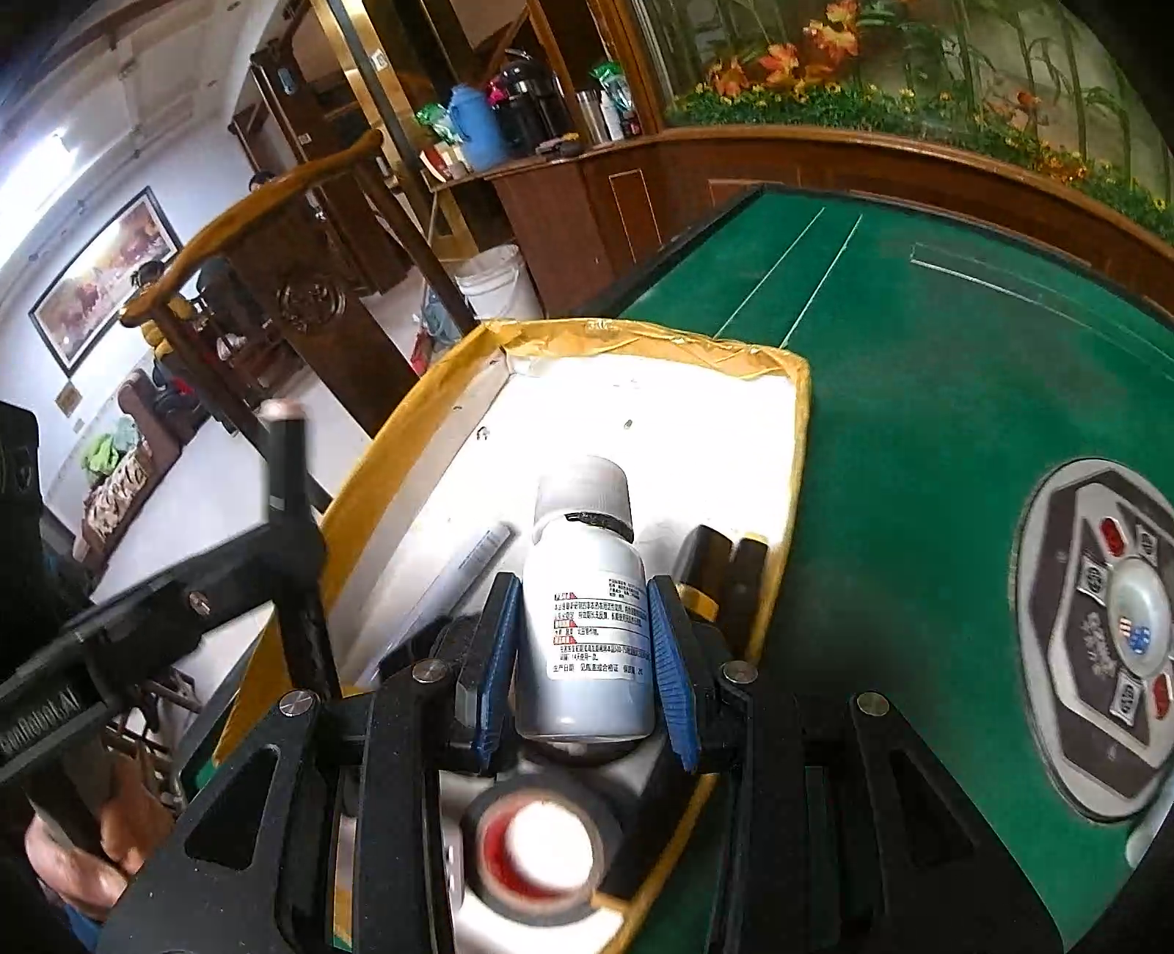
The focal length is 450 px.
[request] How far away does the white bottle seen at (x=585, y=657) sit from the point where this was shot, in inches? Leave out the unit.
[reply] 3.7
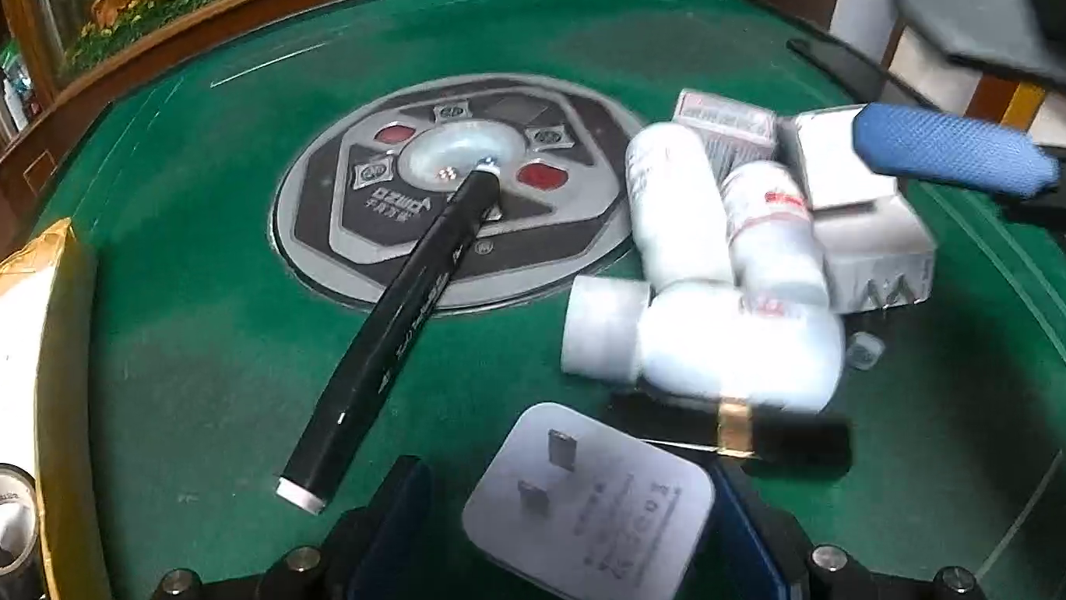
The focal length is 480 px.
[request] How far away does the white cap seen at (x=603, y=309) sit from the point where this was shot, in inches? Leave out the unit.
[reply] 5.1
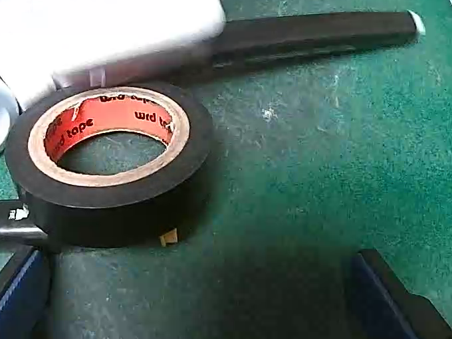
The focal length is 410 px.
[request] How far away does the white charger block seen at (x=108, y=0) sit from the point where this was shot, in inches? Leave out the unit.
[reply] 5.4
